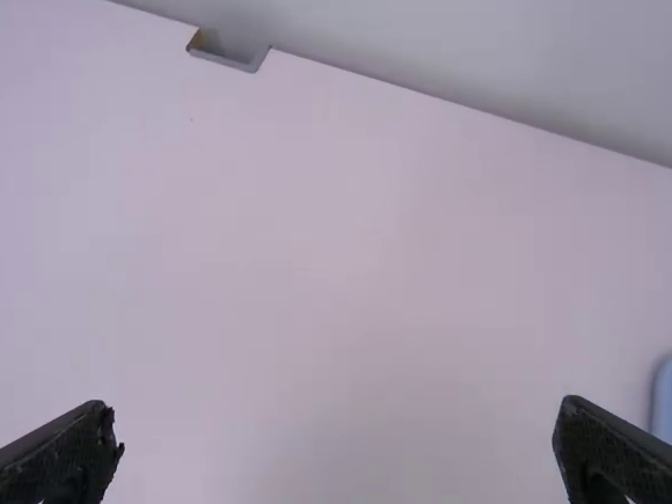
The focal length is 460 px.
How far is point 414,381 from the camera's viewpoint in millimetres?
270

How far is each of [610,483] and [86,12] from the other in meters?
0.48

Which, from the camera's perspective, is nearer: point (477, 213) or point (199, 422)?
point (199, 422)

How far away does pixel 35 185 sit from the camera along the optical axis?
1.035 ft

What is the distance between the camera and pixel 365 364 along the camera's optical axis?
27.4cm

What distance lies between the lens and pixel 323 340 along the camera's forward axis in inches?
10.98

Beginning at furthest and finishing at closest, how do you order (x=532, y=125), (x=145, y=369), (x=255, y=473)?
(x=532, y=125) > (x=145, y=369) > (x=255, y=473)

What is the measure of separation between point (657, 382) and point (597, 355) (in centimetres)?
3.6

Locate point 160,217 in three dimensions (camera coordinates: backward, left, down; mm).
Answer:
(-309, 120, -24)

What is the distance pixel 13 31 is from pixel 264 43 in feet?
0.68

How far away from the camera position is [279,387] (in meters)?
0.27

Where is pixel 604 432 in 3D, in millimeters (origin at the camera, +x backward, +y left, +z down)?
(-77, -46, 31)

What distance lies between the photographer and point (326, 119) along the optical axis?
35.0 cm

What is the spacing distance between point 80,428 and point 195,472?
18.8 centimetres

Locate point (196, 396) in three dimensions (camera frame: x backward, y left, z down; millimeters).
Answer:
(-262, 81, 84)

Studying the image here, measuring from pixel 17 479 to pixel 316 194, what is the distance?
0.27m

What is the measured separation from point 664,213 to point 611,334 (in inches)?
4.28

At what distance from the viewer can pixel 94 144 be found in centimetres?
33.2

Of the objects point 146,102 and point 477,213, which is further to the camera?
point 146,102

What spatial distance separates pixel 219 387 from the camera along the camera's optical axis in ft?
0.87

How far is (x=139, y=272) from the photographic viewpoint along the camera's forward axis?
29.2 centimetres

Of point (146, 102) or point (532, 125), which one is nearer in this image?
point (146, 102)

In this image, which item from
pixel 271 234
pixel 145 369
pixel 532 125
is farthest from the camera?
pixel 532 125
